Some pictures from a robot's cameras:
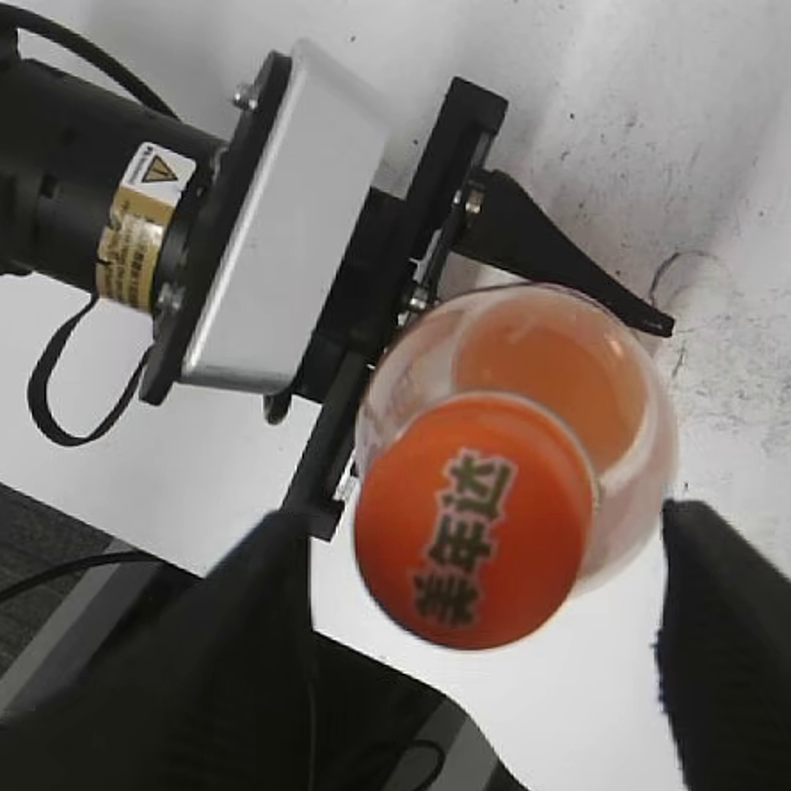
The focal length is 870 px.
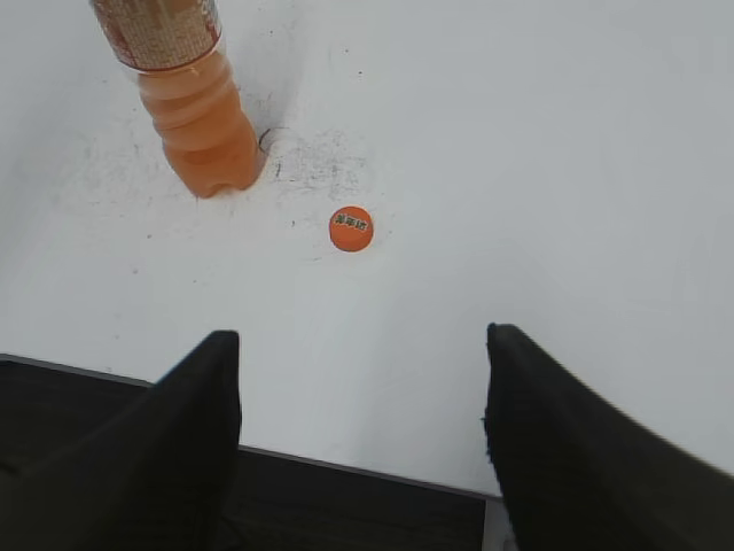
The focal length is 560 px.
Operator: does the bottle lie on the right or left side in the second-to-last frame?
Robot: right
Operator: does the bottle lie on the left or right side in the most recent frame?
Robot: left
